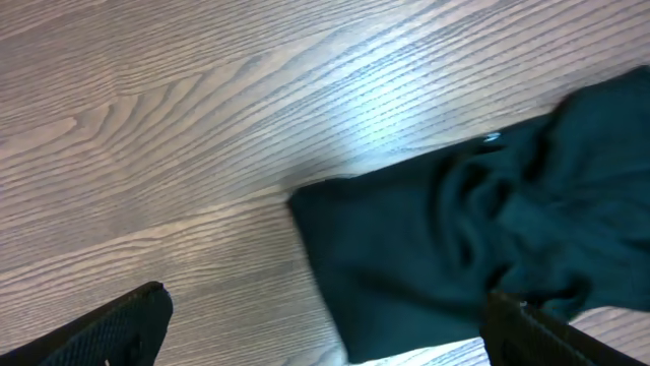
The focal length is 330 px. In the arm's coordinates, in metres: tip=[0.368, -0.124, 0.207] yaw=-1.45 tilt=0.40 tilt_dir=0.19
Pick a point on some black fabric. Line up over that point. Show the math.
Black fabric: pixel (511, 212)
Going straight down, the gripper lands at: (331, 208)
Gap right in the picture: about 0.160 m
Gap up in the picture: about 0.000 m
Picture right, in the arm's axes = (cos(yaw), sin(yaw)) = (cos(-1.45), sin(-1.45)) = (0.121, -0.993)
Picture up, in the arm's axes = (-sin(yaw), cos(yaw)) = (0.993, 0.121)
Move = gap right * picture right + gap up * picture up = 0.160 * (0.121, -0.993) + 0.000 * (0.993, 0.121) = (0.019, -0.159) m
Goal = tip + move = (0.368, -0.124) + (0.019, -0.159) = (0.387, -0.283) m
Length of the move = sqrt(0.019^2 + (-0.159)^2) = 0.160 m
Lined up before the move (within 0.02 m)? 0.160 >= 0.02, so no
